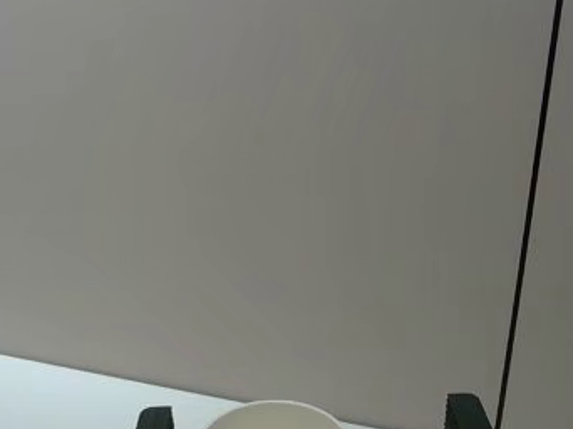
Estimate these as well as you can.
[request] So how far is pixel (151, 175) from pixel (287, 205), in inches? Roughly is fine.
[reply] 5 in
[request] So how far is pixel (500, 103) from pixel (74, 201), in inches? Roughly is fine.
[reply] 14 in
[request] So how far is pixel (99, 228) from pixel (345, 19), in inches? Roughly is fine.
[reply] 11 in
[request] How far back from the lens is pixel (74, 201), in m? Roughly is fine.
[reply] 0.58 m
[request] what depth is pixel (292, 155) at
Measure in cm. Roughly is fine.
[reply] 50 cm
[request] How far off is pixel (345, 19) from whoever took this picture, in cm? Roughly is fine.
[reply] 46 cm
